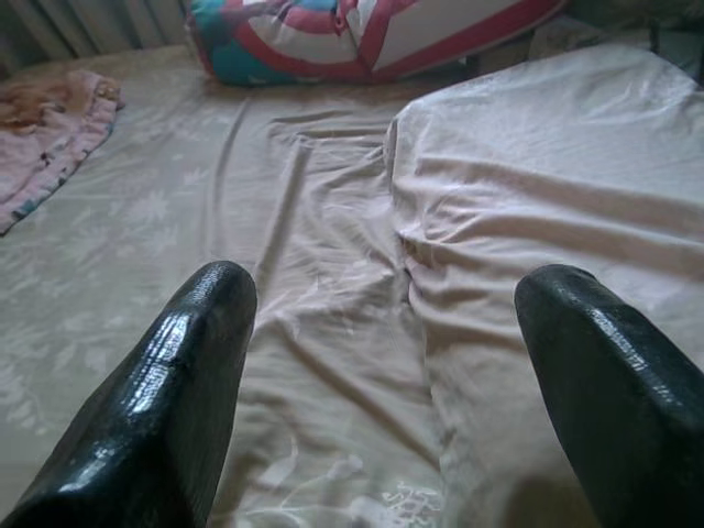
Point (x=348, y=447) lies at roughly 39.0cm from the camera.
Between point (x=377, y=461) and point (x=209, y=184), the one closer to the camera is point (x=377, y=461).
In this image, the depth of point (x=619, y=20) is roughly 76.8cm.
The distance between the lens and point (x=497, y=355) is 32.1cm.
The camera's distance to point (x=537, y=349) comes out to 9.5cm.
In the real scene, point (x=209, y=184) and point (x=619, y=20) are separated by 78.0cm, point to point.
The range from the camera to point (x=292, y=288) is 54.6cm.
distance from point (x=377, y=461) to point (x=348, y=447) is roughly 3.0cm
